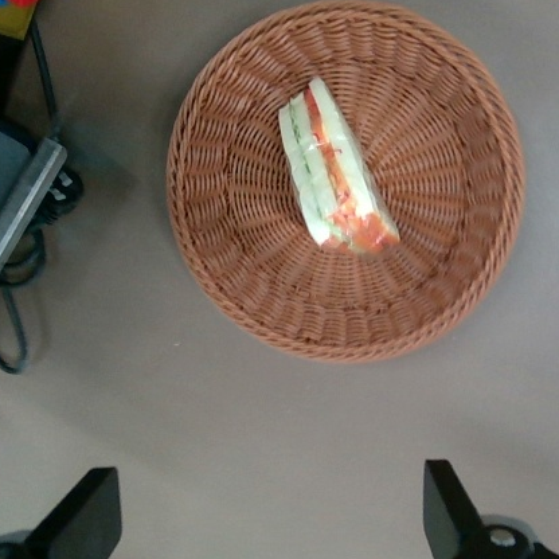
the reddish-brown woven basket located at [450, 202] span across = 0.29 meters
